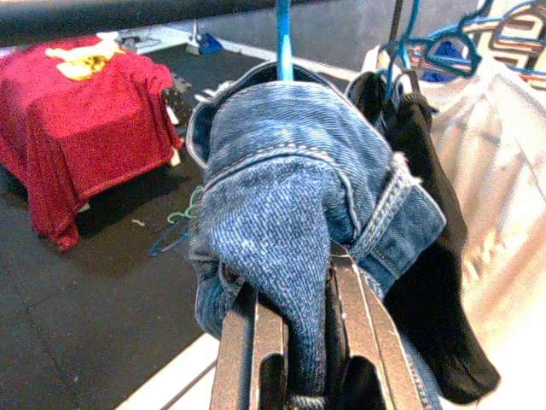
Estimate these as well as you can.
**From where this photo was taken, how far away is the spot at pixel <160, 375>?**
Roughly 89.4 centimetres.

**The spot at pixel <283, 272> and the spot at pixel <229, 111>: distance?**
Roughly 6.1 centimetres.

**What is the depth value of the spot at pixel <430, 213>?**
Roughly 13.1 centimetres.

**Any idea how far the spot at pixel <430, 213> is from the spot at pixel <496, 91>?**
Roughly 29.8 centimetres.

**Which of the two, the spot at pixel <479, 161> or the spot at pixel <229, 111>, is further from the camera?**
The spot at pixel <479, 161>.

**Looking at this photo, what's the depth of the spot at pixel <496, 91>?**
Roughly 35.0 centimetres.

**How far is the spot at pixel <283, 272> from me, looking through this camera?**
Roughly 7.3 centimetres.

**Depth estimate for the spot at pixel <159, 369>, please.**
Roughly 90.3 centimetres.

